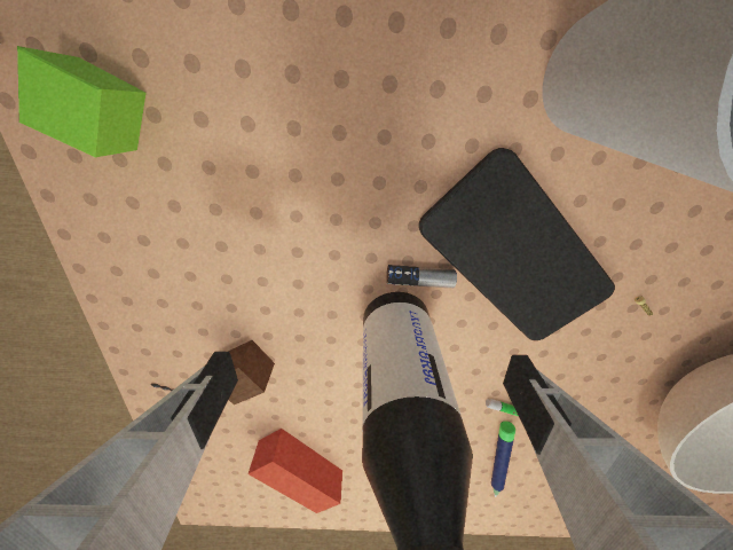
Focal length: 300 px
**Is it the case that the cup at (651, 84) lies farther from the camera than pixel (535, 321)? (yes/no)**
no

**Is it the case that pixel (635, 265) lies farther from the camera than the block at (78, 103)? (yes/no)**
yes

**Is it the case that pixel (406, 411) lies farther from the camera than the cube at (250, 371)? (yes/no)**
no

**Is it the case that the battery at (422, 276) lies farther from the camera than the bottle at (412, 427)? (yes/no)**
yes

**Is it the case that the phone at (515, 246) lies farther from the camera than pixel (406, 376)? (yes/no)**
yes

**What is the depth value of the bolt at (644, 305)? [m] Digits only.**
0.237

